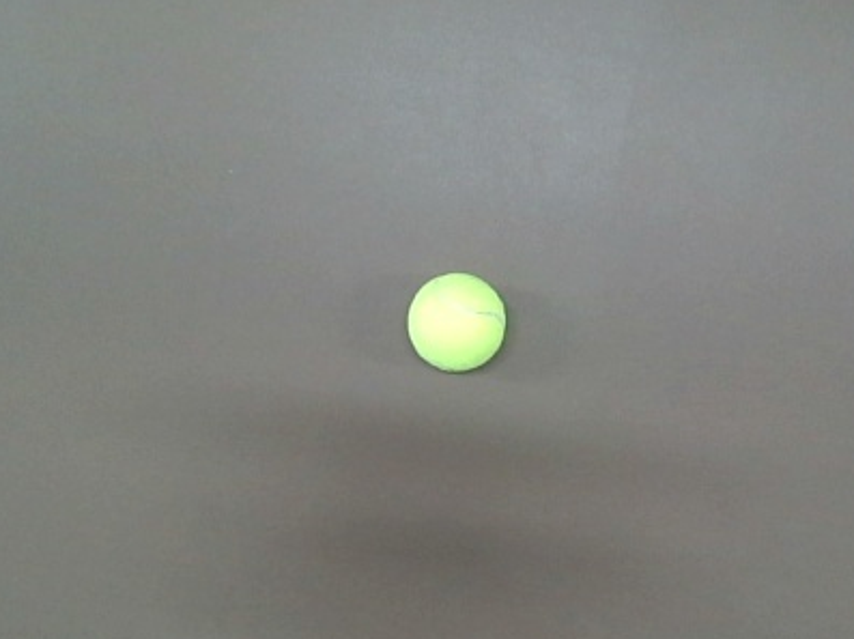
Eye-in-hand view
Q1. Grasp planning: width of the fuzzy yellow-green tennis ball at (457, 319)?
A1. 2.5 in.

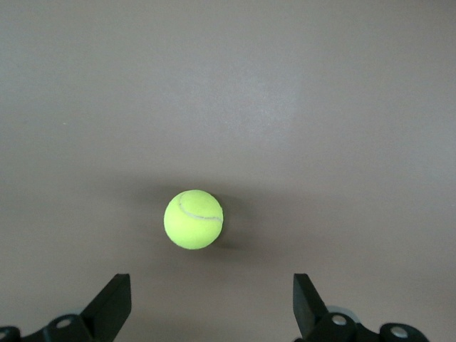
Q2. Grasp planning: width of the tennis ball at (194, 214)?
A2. 2.5 in.

